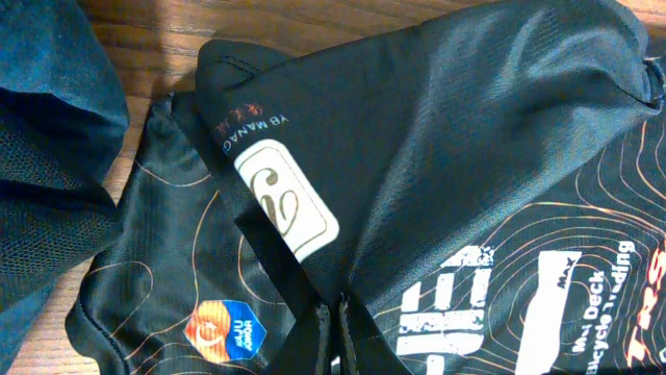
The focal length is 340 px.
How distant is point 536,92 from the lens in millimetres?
172

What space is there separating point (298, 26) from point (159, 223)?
109 mm

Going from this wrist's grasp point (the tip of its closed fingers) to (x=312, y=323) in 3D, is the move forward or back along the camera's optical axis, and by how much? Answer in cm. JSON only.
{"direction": "back", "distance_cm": 2.4}

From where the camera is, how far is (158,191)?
0.152 m

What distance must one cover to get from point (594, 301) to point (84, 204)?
270 mm

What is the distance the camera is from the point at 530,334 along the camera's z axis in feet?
0.670

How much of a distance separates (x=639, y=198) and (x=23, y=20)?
11.39 inches

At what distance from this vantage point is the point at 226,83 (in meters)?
0.143

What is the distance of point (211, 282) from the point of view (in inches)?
6.37

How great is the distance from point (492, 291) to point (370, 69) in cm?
14.0

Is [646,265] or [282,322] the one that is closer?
[282,322]

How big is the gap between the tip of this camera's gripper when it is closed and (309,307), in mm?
18

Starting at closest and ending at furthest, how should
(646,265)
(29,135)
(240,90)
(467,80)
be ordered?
(29,135) → (240,90) → (467,80) → (646,265)

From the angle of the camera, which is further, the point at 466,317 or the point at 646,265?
the point at 646,265

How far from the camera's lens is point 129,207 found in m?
0.149

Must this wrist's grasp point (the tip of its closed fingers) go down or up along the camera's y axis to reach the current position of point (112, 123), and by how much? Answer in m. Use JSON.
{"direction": "up", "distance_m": 0.055}

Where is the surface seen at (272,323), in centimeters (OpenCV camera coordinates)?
(-3.2, 6.8, 16.8)

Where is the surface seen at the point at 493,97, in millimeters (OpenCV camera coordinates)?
(79, -45, 168)

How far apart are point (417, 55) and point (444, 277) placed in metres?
0.115

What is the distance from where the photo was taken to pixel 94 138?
0.358ft

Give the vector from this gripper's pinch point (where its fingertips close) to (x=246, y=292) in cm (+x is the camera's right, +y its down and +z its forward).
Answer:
(-4.3, 1.7, 7.0)

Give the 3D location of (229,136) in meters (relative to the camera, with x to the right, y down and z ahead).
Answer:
(-0.043, -0.020, 0.136)

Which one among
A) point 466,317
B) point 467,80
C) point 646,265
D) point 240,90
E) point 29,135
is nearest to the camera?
point 29,135

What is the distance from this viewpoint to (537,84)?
0.564 feet

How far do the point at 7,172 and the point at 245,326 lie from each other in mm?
117

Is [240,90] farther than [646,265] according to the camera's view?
No

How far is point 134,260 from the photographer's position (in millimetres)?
152
